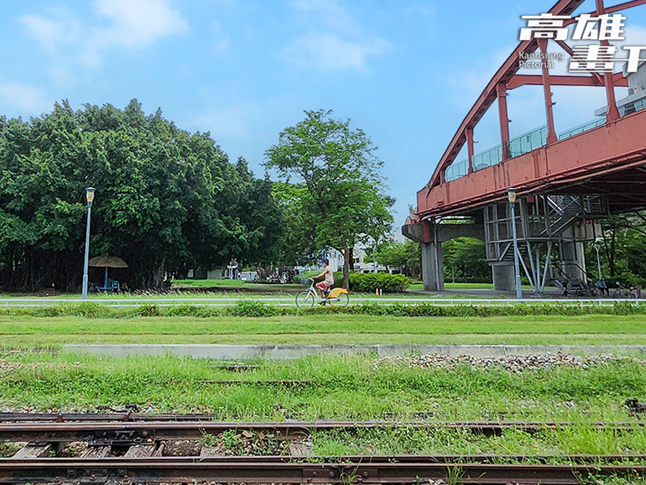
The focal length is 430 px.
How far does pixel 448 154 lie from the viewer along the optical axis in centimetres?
3104

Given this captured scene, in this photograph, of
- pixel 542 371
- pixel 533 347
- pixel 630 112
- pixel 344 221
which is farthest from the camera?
pixel 344 221

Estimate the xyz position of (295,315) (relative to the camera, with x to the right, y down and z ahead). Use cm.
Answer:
(-100, 261, 1554)

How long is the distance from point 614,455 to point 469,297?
17669mm

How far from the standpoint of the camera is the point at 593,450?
4.42 meters

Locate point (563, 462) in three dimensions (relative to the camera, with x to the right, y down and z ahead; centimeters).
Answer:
(234, 215, 425)

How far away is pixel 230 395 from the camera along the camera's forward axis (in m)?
6.21

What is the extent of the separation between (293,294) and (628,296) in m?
18.6

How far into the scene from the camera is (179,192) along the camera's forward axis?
92.4 ft

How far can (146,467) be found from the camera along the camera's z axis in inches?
160

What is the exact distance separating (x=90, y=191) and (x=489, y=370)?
17.1 m

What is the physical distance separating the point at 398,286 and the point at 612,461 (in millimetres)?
25589

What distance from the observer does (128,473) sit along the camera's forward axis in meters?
4.05

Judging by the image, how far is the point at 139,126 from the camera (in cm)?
3354

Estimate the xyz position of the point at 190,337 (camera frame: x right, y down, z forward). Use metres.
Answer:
(-3.47, 2.48, 11.31)

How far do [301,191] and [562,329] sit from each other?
19.3 meters

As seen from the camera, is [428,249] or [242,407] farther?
[428,249]

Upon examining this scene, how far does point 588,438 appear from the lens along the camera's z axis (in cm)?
460

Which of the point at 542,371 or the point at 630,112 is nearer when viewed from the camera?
the point at 542,371

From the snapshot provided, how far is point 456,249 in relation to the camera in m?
53.4

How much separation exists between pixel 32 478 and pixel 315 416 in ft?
9.76

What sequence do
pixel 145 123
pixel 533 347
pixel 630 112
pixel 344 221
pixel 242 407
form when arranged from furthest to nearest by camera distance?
pixel 145 123, pixel 344 221, pixel 630 112, pixel 533 347, pixel 242 407
